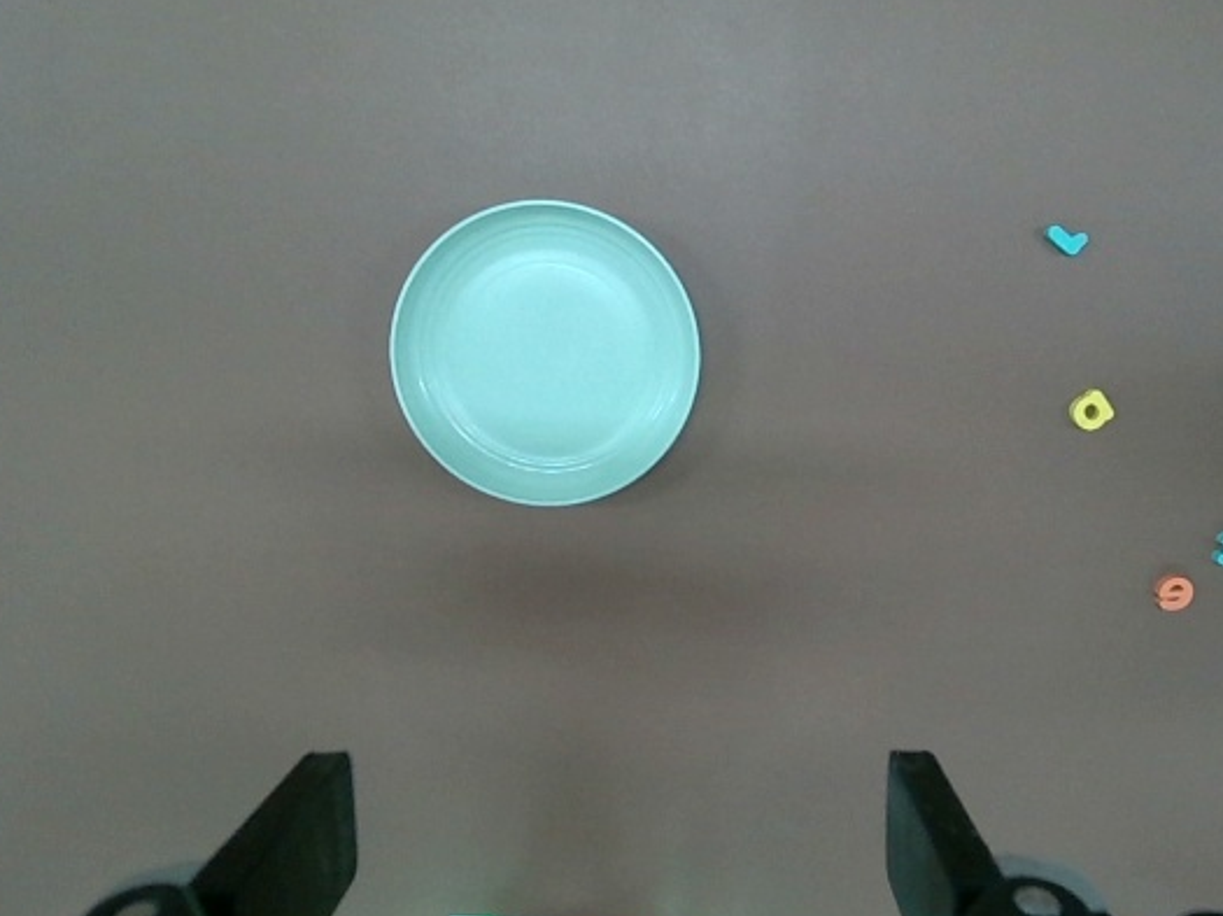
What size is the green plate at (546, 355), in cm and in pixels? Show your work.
True size ≈ 20.0 cm
Edges: (390, 354), (702, 354)
Size in the image = 702 - 390 = 312 px
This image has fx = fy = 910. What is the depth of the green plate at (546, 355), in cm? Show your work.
Distance = focal length × true size / size in the image = 910 × 20.0 / 312 = 58.3 cm
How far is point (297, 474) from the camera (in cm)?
61.6
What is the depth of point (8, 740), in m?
0.650
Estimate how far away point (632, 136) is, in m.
0.577
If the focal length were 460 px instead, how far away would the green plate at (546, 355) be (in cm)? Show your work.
Distance = focal length × true size / size in the image = 460 × 20.0 / 312 = 29.5 cm
